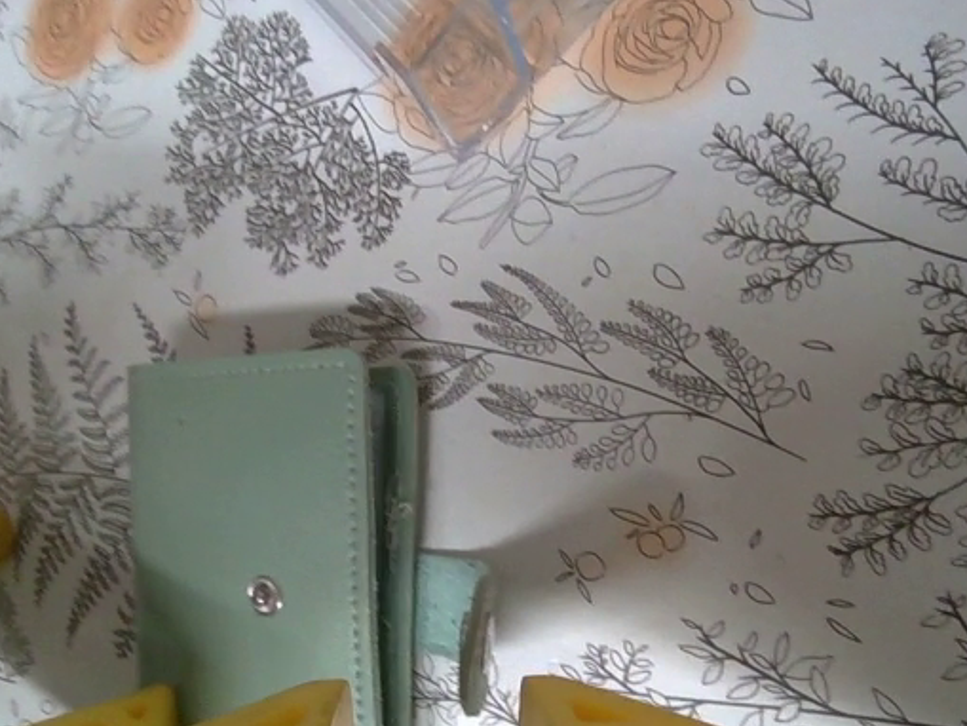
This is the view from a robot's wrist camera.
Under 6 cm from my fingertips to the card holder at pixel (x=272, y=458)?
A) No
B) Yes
A)
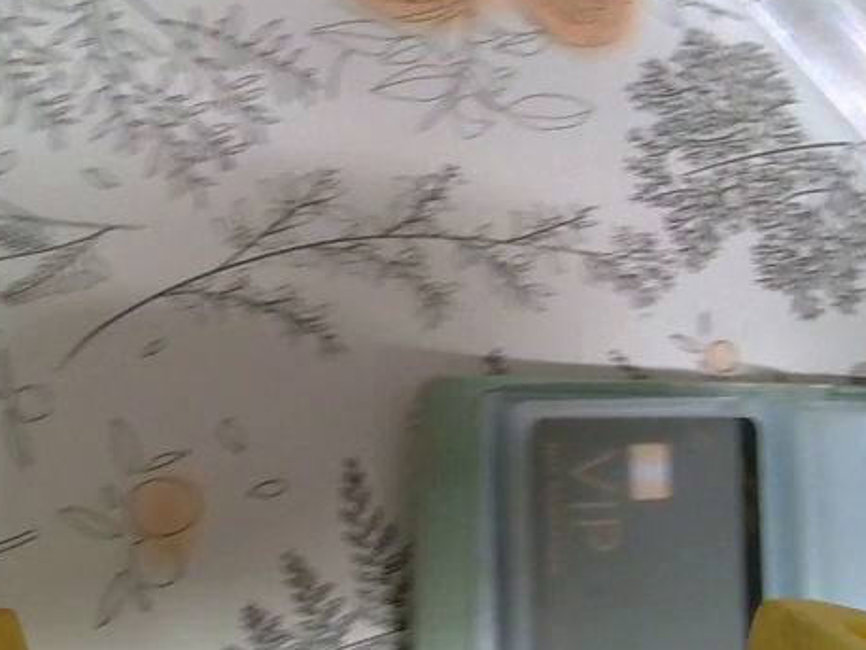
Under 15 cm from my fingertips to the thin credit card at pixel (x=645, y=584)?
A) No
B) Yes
B)
